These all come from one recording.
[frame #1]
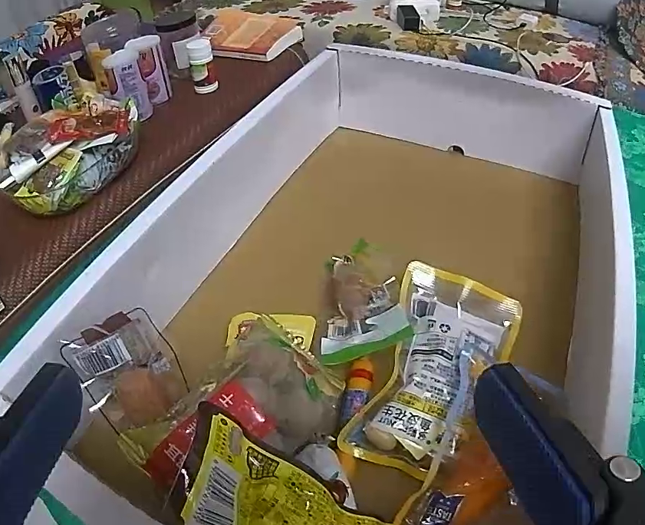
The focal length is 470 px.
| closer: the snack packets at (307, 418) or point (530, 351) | snack packets at (307, 418) |
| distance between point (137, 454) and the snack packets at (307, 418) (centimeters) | 9.2 |
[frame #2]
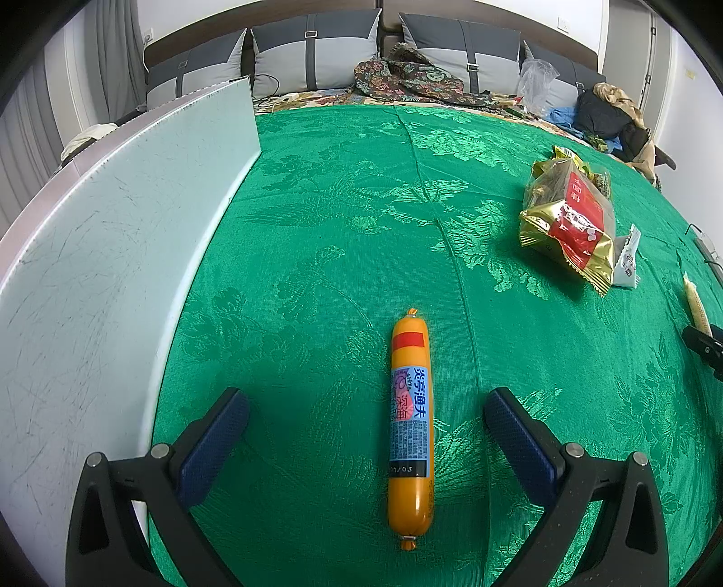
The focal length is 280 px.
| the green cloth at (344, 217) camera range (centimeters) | 18.9 |
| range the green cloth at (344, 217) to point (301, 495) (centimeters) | 17.0 |
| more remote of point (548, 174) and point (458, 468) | point (548, 174) |
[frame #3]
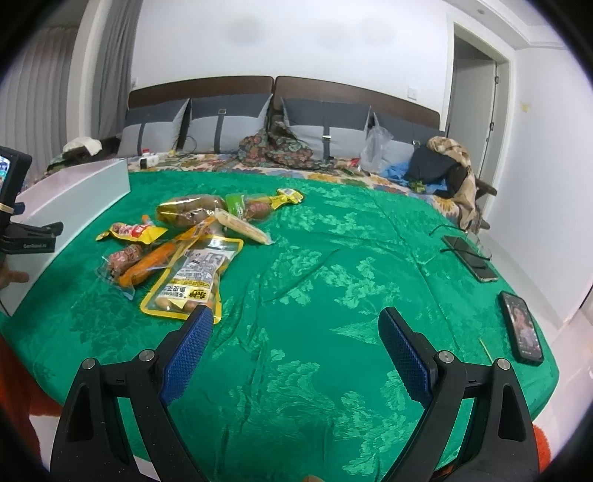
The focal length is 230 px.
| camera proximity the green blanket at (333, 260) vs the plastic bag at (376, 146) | green blanket |
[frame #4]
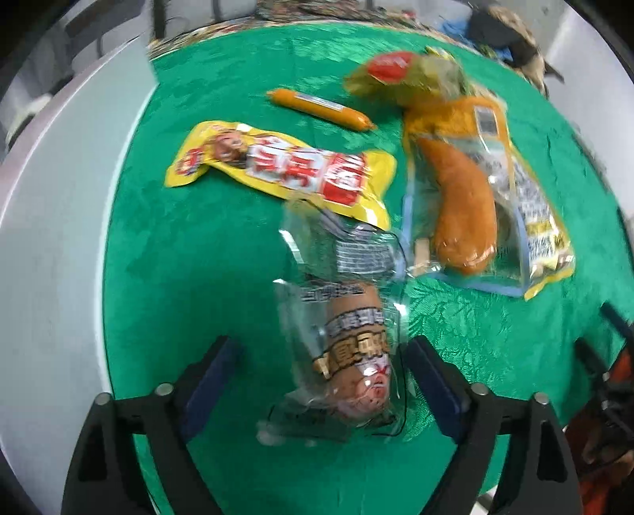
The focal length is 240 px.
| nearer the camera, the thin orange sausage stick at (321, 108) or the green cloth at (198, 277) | green cloth |
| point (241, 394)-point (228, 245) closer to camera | point (241, 394) |
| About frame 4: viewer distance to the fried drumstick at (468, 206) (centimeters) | 11.3 |
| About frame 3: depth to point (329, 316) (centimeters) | 24.4 |
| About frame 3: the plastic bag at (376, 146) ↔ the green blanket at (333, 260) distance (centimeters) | 119.4 |
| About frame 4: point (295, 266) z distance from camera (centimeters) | 12.7 |
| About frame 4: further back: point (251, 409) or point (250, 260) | point (250, 260) |
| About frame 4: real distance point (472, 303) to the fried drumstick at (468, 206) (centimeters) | 5.6 |
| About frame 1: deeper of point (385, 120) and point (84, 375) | point (385, 120) |
